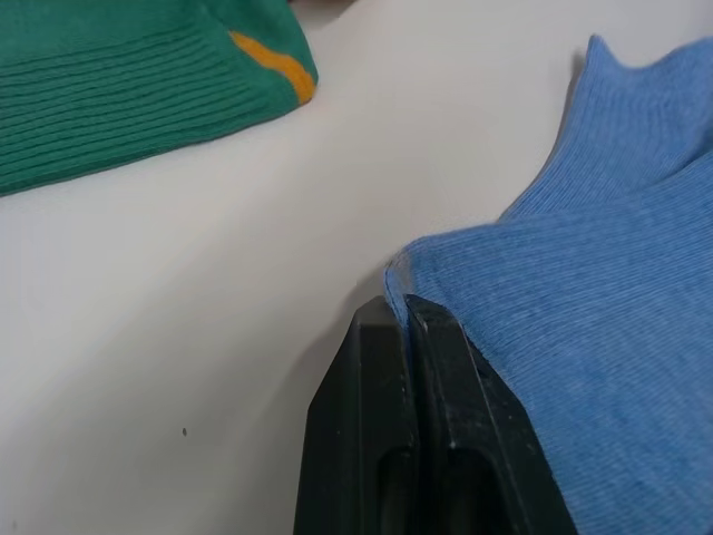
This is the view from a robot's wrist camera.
<question>Give a pixel on the blue fabric, and its distance along the optical axis in cm. Answer in JSON.</question>
<answer>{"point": [579, 336], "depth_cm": 10}</answer>
<question>Which of the two, the spot at (x=474, y=194) or the spot at (x=466, y=261), is further from the camera? Answer in JSON.</question>
<answer>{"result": "spot at (x=474, y=194)"}</answer>
